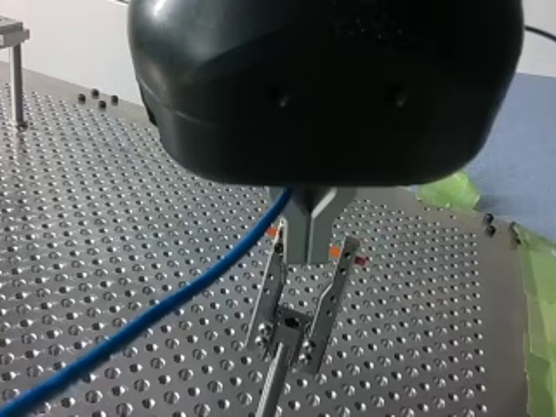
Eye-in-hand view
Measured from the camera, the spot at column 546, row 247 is 61 centimeters away.
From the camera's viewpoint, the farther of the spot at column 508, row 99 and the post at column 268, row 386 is the spot at column 508, row 99.
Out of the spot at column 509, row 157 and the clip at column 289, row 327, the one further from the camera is the spot at column 509, row 157.
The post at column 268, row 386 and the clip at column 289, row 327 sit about 4 centimeters from each other.
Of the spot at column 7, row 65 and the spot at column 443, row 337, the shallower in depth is the spot at column 443, row 337.
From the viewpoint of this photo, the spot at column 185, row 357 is 34 centimeters away.
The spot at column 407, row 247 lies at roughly 54 centimeters from the camera.
